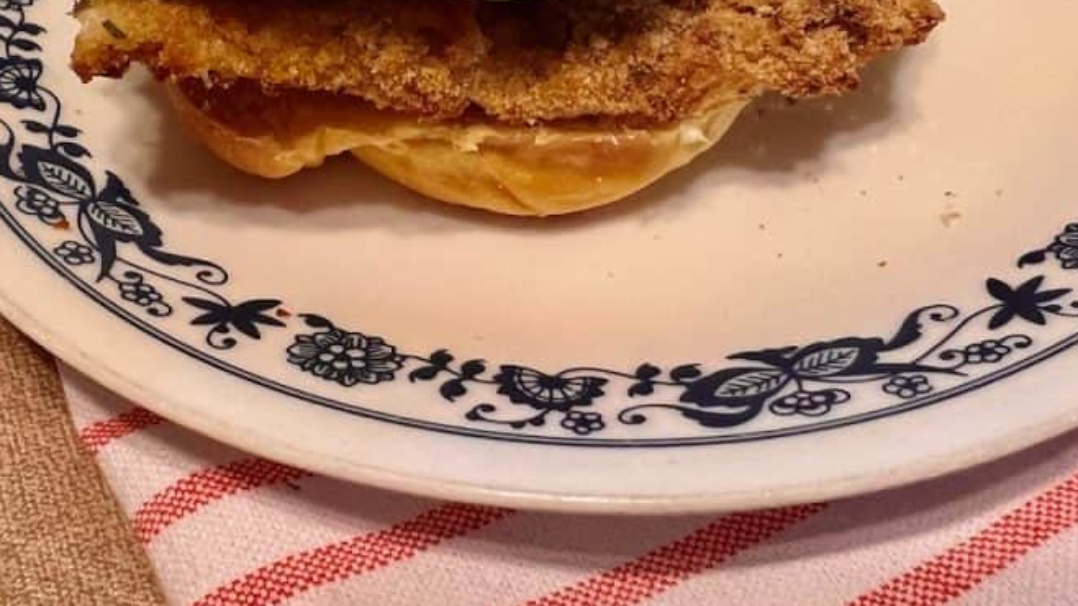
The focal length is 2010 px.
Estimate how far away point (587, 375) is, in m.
0.279
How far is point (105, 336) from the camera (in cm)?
27.3
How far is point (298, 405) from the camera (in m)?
0.265
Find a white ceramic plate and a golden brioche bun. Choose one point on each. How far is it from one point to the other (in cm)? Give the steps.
White ceramic plate: at (670, 292), depth ≈ 29.7 cm
Golden brioche bun: at (444, 146), depth ≈ 29.7 cm
Gap in the image plane ≈ 4.0 cm
Depth gap = 29.7 - 29.7 = 0.0 cm
Total distance = √(gap in the image plane² + depth gap²) = √(4.0² + 0.0²) = 4.0 cm
